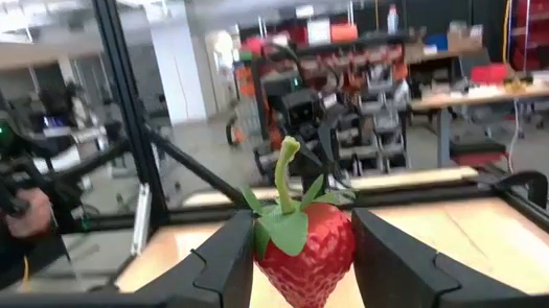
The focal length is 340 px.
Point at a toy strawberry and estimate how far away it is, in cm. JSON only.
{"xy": [303, 233], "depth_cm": 9.0}
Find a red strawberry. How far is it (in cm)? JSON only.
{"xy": [303, 275], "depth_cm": 9.2}
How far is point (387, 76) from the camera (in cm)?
207.0
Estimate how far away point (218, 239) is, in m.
0.080
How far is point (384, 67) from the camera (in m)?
2.057
